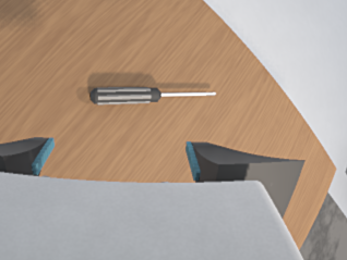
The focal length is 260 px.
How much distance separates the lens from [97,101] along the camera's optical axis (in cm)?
18.5

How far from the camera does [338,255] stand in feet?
1.120

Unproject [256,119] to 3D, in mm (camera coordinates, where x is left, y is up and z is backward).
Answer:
(-86, 10, -263)

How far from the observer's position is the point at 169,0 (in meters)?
0.227

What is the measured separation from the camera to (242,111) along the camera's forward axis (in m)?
0.255

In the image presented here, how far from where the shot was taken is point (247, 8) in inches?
57.56

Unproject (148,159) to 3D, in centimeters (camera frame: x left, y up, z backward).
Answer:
(1.9, -2.4, -21.1)

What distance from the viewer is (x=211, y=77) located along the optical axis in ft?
0.789

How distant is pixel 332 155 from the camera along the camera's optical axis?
1.768m

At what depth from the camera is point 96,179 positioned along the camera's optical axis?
0.629 ft

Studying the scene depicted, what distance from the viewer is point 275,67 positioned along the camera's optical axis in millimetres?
1523

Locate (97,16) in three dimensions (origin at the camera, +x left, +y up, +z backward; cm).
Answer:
(6.1, 9.3, -19.7)
